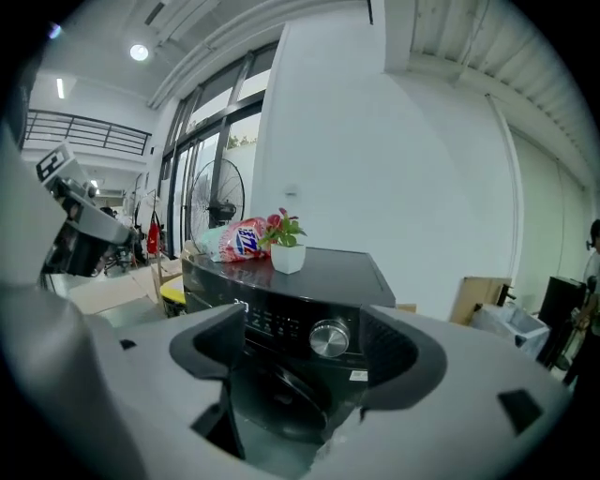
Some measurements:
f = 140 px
### Distance from camera: which is greater, the point at column 208, row 160 or the dial at column 329, row 337? Reply in plain English.
Probably the point at column 208, row 160.

### Distance from camera: which is greater, the point at column 376, row 287 or the point at column 187, row 199? Reply in plain English.
Probably the point at column 187, row 199.

### Distance from camera: which is greater, the point at column 365, row 159 or the point at column 381, row 294? Reply in plain English.
Probably the point at column 365, row 159.

### Distance from camera: which is greater, the point at column 419, row 176 or the point at column 283, row 125? Reply in plain English.
Probably the point at column 283, row 125.

### how far away is the point at column 381, row 294 from the dial at column 329, row 337
Measure in centimeters. Reply in plain English.
approx 12.1 centimetres

